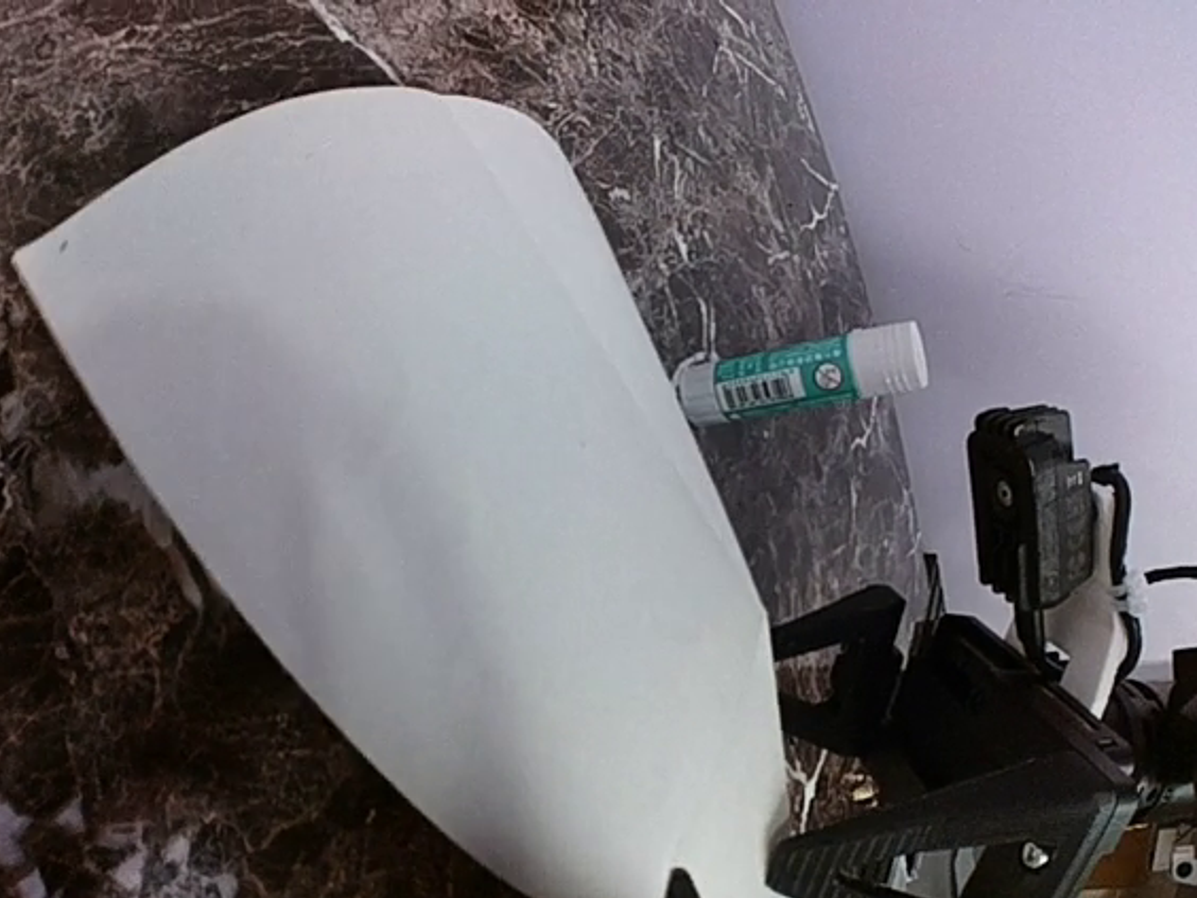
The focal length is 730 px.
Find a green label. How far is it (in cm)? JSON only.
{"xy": [803, 376], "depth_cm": 24.3}
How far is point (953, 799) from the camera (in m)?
0.15
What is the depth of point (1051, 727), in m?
0.17
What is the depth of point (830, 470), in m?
0.43
